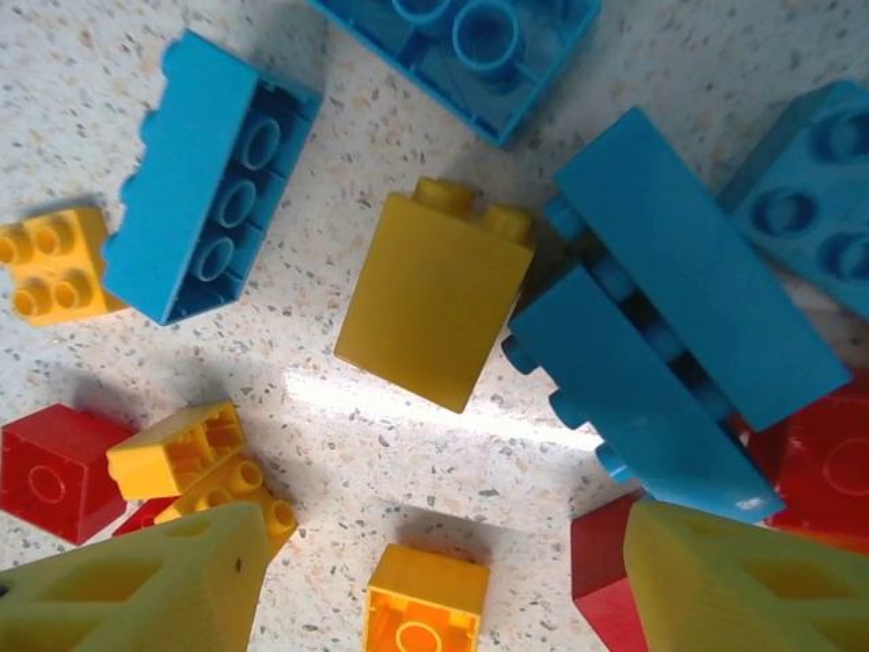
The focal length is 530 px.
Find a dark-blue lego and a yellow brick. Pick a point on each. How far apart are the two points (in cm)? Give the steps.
Dark-blue lego: at (224, 136), depth ≈ 11.3 cm
Yellow brick: at (444, 268), depth ≈ 10.7 cm
Offset across the image ≈ 5.5 cm
Depth offset = 11.3 − 10.7 = 0.6 cm
Straight-line distance = √(offset across the image² + depth offset²) = √(5.5² + 0.6²) = 5.5 cm
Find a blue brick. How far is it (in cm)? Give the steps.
Position in the image: (676, 251)
Opposite edges: (583, 151), (795, 411)
Size in the image = √((795 − 583)² + (411 − 151)²) = 335 px
True size ≈ 6.3 cm
Distance = focal length × true size ÷ size in the image = 530 × 6.3 ÷ 335 = 10.0 cm
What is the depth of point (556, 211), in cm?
10.3
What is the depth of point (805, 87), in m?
0.112
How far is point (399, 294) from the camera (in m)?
0.111
